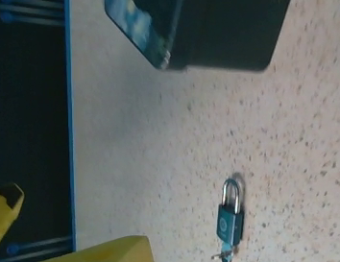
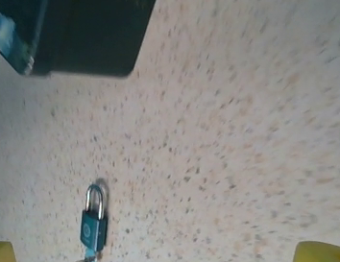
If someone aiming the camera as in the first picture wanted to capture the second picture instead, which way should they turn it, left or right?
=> right
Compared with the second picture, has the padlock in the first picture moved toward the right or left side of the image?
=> right
